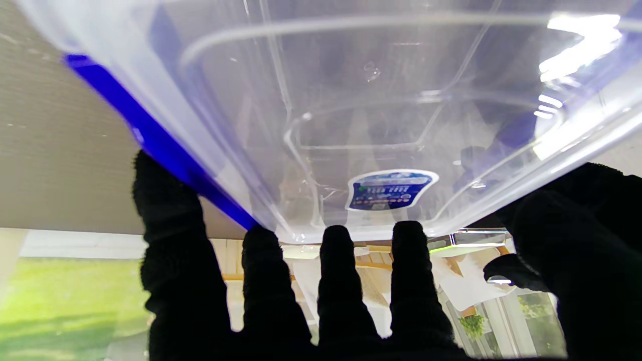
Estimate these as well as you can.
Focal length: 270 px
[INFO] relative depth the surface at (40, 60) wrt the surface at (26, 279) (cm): -22.7
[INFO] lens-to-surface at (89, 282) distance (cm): 38.6
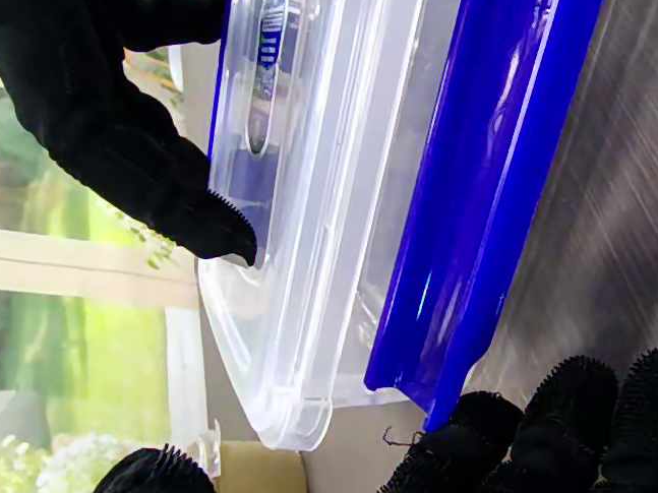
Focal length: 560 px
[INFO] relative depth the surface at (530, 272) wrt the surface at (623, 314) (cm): 3.2
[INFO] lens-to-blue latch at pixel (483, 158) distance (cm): 12.5
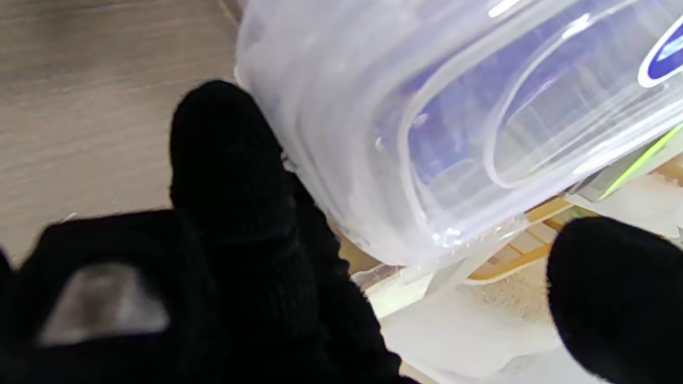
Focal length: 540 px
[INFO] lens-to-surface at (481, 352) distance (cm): 53.9
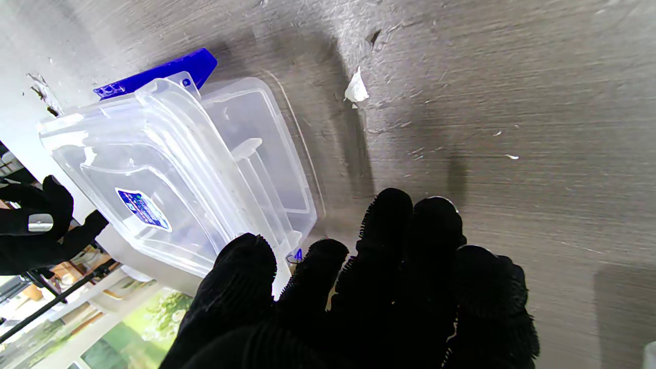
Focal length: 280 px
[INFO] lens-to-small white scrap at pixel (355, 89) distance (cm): 14.0
